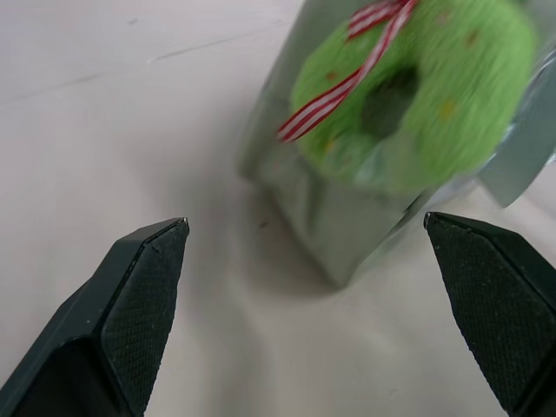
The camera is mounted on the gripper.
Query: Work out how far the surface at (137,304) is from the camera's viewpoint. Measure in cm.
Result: 6.7 cm
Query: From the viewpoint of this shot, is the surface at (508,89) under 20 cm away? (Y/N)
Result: Y
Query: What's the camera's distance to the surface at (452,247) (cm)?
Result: 9.0 cm
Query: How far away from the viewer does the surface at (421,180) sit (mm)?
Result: 100 mm
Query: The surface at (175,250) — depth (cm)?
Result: 9.1 cm
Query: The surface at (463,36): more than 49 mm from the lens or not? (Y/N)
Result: Y
